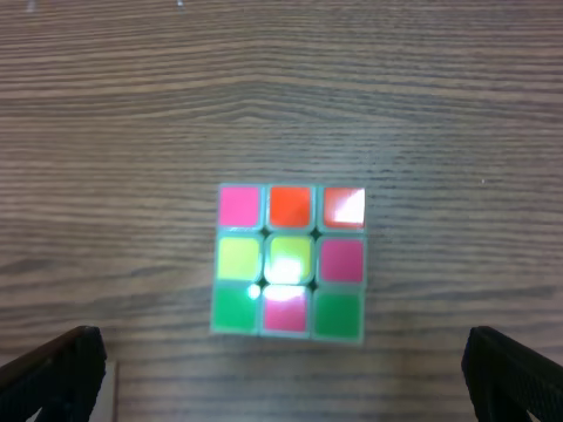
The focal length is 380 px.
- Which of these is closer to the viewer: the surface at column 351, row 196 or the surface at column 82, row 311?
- Should be the surface at column 351, row 196.
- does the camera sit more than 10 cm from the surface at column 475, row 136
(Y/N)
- Y
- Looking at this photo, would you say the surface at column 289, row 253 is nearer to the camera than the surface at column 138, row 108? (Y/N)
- Y
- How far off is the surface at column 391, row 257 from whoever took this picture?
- Depth: 18.8 cm.
